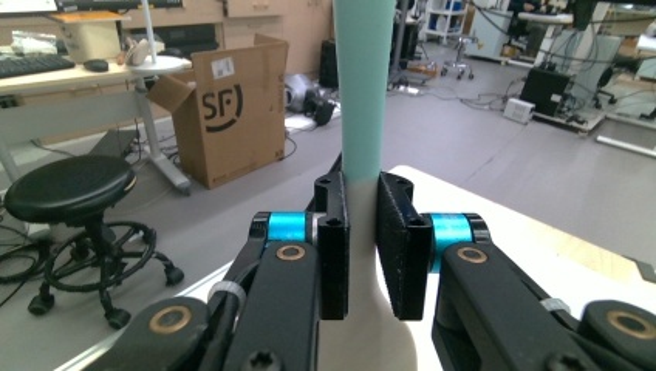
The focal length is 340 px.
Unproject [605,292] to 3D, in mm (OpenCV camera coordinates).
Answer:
(386, 149, 464)

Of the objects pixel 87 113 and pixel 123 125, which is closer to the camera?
pixel 87 113

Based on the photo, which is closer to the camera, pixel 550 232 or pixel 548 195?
pixel 550 232

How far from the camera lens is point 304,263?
64mm

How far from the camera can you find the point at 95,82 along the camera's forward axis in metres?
1.18

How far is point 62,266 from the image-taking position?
119.6 cm

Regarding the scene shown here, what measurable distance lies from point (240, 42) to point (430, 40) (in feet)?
10.01

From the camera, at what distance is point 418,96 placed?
3272 mm

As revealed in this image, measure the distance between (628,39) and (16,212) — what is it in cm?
445.3

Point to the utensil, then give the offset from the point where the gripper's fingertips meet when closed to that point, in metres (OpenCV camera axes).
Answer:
[362, 91], offset (-0.001, -0.031, -0.030)

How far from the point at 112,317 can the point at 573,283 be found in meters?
1.22

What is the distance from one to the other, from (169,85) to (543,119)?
284.9 cm

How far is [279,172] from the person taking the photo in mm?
1946

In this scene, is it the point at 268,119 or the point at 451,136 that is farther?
the point at 451,136

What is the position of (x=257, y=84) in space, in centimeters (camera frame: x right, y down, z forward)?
(-35.6, -51.2, 169.0)

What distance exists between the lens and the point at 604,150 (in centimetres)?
245.9

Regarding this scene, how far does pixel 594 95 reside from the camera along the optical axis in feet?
9.61

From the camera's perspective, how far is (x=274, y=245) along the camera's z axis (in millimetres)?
70
